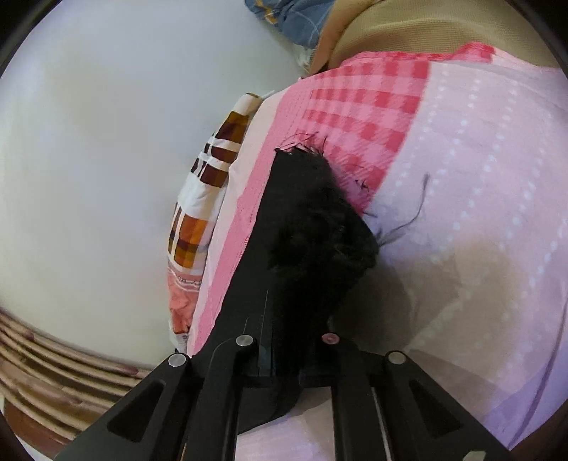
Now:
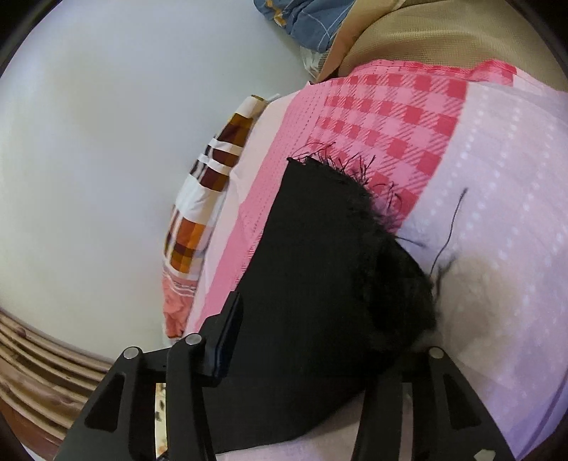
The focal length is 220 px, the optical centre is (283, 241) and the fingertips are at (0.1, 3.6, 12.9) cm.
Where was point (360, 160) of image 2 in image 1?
[337, 146]
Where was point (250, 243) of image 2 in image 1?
[247, 233]
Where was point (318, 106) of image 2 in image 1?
[305, 100]
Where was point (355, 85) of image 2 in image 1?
[335, 77]
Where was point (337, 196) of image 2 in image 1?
[317, 180]
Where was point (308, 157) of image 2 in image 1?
[294, 147]
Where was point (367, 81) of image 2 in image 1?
[345, 72]
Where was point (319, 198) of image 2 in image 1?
[302, 183]
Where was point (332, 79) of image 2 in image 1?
[317, 74]
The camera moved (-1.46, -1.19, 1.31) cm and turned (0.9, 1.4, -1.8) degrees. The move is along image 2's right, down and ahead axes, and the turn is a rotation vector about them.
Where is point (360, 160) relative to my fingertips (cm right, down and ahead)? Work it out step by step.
Same point in image 1: (337, 146)
Lens distortion: small
Without the rotation = (337, 146) rotated by (-0.9, -1.4, 1.8) degrees = (334, 152)
Disparity in x = 334 − 360 = -26 px
Pixels from centre = 334 − 283 = 51 px
Depth = (focal length × move right − pixels from centre × move ahead) ÷ disparity = (220 × (-1.46) − 51 × 1.31) ÷ (-26) = (-321.2 − 66.81) ÷ (-26) = -388.01 ÷ (-26) = 14.9 cm
Right of the camera ≈ 5.7 cm
Down from the camera ≈ -6.0 cm
From the fingertips = (right, down, depth) − fingertips = (5.7, -6.0, 14.9) − (0.1, 3.6, 12.9) = (5.6, -9.6, 2.0) cm
Would the fingertips close on that exact spot? no
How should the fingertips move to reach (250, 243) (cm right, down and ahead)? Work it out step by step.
Same point in image 1: (247, 233)
Lens distortion: small
Without the rotation = (247, 233) rotated by (-0.9, -1.4, 1.8) degrees = (242, 235)
Disparity in x = 242 − 250 = -8 px, too small to triangulate
Depth by eye ≈ 29.1 cm
Right of the camera = (x − centre x) × depth ÷ focal length = (250 − 283) × 29.1 ÷ 220 = -4.4 cm
Down from the camera = (y − centre y) × depth ÷ focal length = (243 − 241) × 29.1 ÷ 220 = 0.3 cm
From the fingertips = (right, down, depth) − fingertips = (-4.4, 0.3, 29.1) − (0.1, 3.6, 12.9) = (-4.5, -3.3, 16.2) cm
Would the fingertips close on that exact spot? no
